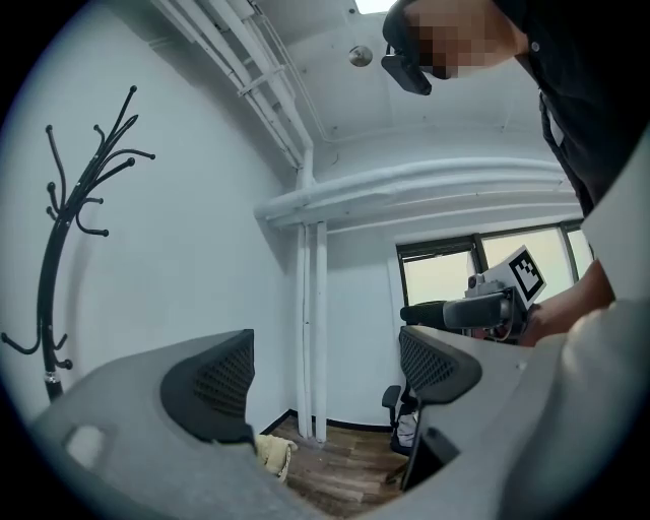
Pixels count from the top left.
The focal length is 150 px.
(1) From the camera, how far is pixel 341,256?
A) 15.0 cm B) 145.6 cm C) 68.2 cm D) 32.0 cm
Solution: B
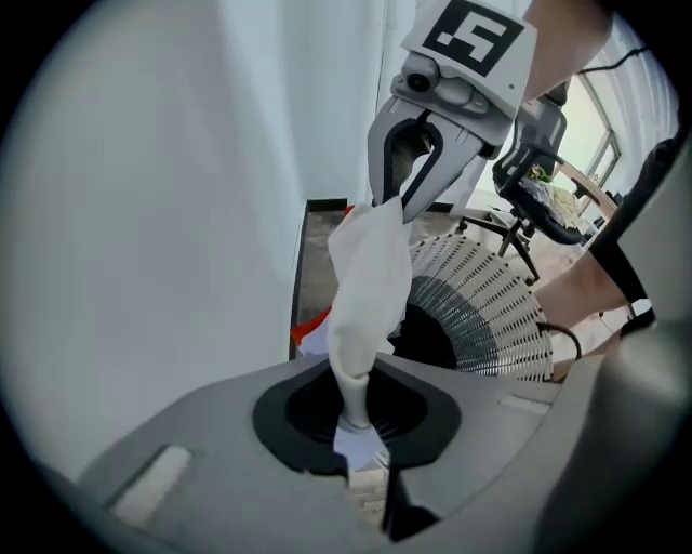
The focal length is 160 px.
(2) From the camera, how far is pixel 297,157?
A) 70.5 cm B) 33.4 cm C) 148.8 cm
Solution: A
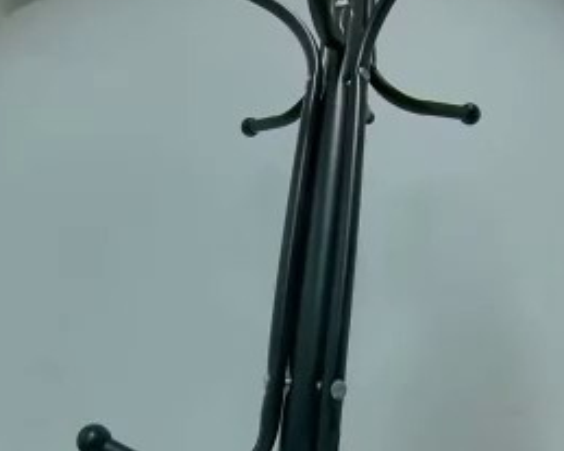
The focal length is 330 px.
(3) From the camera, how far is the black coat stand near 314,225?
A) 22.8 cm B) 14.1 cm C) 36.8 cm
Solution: A
